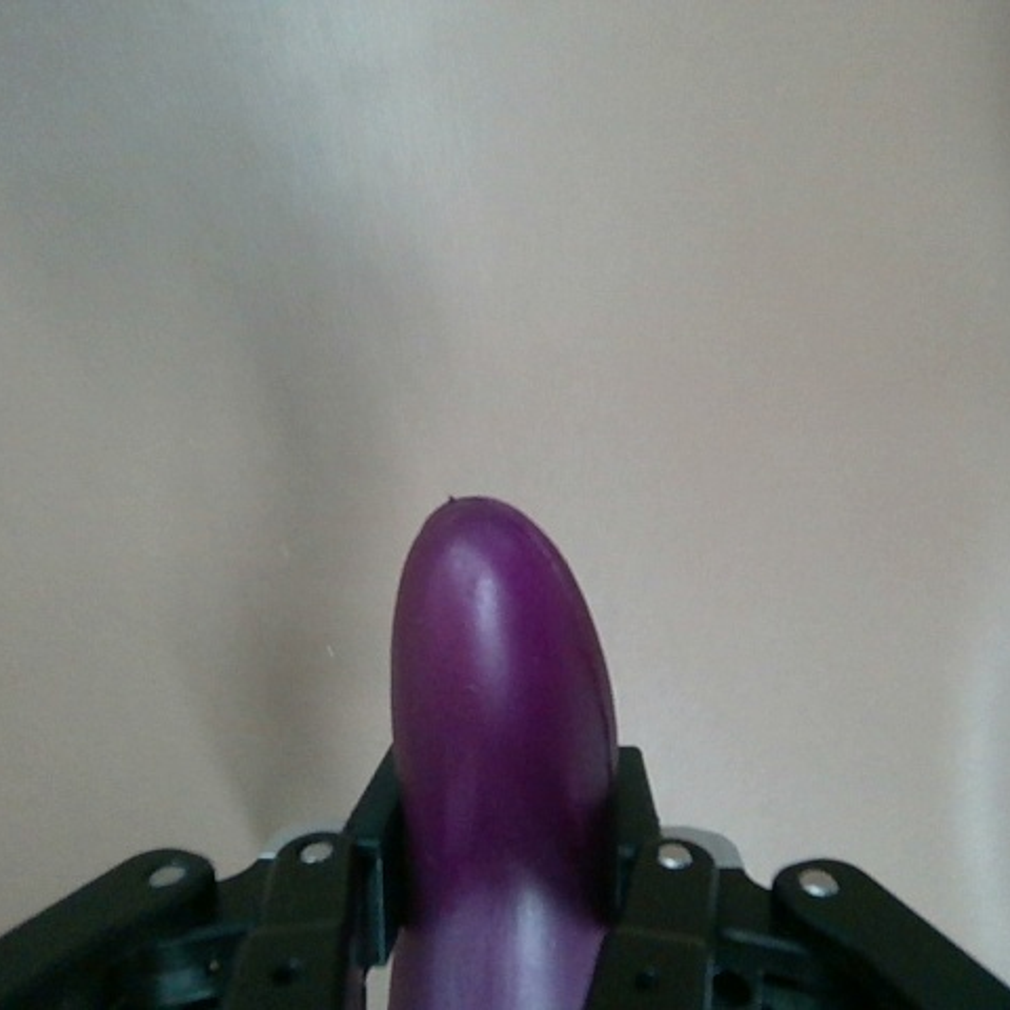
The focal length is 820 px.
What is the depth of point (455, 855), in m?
0.126
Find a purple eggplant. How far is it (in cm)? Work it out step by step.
Position in the image: (501, 689)
Edges: (393, 754), (614, 755)
Span in pixels = sqrt((614 - 393)**2 + (755 - 754)**2) = 221 px
Real span ~ 3.6 cm
Depth = focal length * real span / span in pixels = 820 * 3.6 / 221 = 13.4 cm
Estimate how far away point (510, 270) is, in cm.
32.4
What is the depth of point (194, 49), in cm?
29.6
